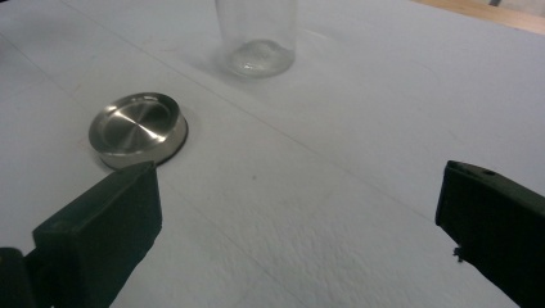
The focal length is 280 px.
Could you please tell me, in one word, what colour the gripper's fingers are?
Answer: Black
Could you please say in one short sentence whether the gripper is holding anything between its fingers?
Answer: No, there is nothing held between the gripper's fingers.
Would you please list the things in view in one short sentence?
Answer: A round metal lid and a clear container are on a white surface, with two gripper fingers at the edges.
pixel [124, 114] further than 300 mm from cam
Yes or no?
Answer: No.
